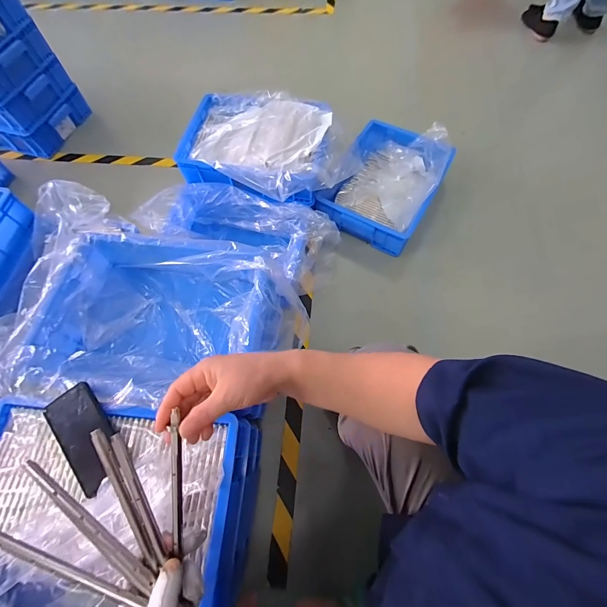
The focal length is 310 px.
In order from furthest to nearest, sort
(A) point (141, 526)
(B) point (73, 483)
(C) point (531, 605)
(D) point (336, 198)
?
(D) point (336, 198) → (B) point (73, 483) → (A) point (141, 526) → (C) point (531, 605)

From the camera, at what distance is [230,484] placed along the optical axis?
0.46m

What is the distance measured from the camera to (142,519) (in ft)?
0.95

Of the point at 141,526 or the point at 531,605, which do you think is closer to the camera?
the point at 531,605

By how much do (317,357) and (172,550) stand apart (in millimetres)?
227

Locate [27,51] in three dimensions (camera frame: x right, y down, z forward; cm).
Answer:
(-89.5, -81.6, 101.5)

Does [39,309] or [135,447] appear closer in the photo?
[135,447]

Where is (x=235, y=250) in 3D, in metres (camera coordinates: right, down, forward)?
(-0.135, -0.104, 0.621)

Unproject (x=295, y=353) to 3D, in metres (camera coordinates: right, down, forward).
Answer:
(-0.008, 0.051, 0.321)

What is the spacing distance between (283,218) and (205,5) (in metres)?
1.64

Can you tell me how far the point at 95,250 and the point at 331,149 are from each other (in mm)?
676

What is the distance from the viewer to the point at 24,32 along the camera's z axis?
1005 millimetres

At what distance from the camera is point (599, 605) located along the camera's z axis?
0.14m

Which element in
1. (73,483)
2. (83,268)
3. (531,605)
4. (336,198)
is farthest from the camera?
(336,198)

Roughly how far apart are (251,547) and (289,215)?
2.624 feet

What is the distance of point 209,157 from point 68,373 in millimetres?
662

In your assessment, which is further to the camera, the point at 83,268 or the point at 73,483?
the point at 83,268

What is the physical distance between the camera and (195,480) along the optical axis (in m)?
0.47

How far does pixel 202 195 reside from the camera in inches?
36.45

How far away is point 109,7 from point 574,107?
249.4 cm

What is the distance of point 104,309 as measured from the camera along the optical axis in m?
0.68

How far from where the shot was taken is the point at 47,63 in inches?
42.41

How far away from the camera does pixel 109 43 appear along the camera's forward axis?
1.57m
